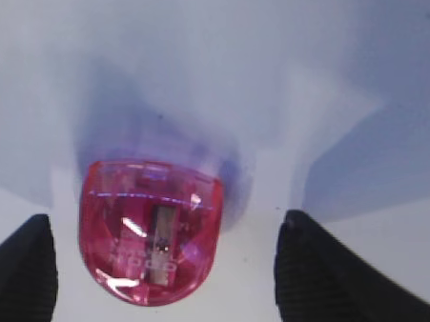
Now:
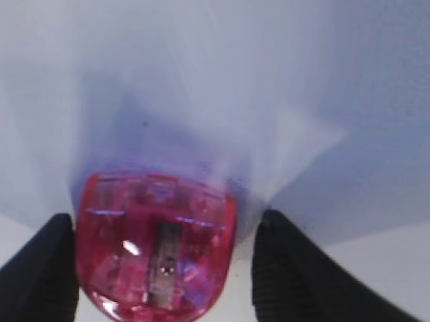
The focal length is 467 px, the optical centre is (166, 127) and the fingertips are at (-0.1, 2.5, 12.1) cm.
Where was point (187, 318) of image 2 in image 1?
[180, 293]
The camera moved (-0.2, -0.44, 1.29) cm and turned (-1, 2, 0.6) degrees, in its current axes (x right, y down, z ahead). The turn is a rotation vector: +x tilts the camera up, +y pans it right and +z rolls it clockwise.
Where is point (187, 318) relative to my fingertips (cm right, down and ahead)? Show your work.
In image 1: (180, 293)
Lens distortion: small
Corrected for the turn = (180, 293) rotated by (1, -2, -0.6) degrees = (165, 284)
Disparity in y = 284 - 318 = -34 px
Pixels from centre = 284 - 127 = 157 px
Depth = (focal length * move down - pixels from centre * move ahead) / disparity = (467 * (-0.44) - 157 * 1.29) / (-34) = (-205.48 - 202.53) / (-34) = -408.01 / (-34) = 12.0 cm
Right of the camera = (x - centre x) * depth / focal length = (187 - 166) * 12.0 / 467 = 0.5 cm
Down from the camera = (y - centre y) * depth / focal length = (318 - 127) * 12.0 / 467 = 4.9 cm
Offset = (right, down, depth) - fingertips = (0.5, 4.9, 12.0) - (-0.1, 2.5, 12.1) = (0.6, 2.4, -0.1) cm
Would closing now pinch that exact spot? no
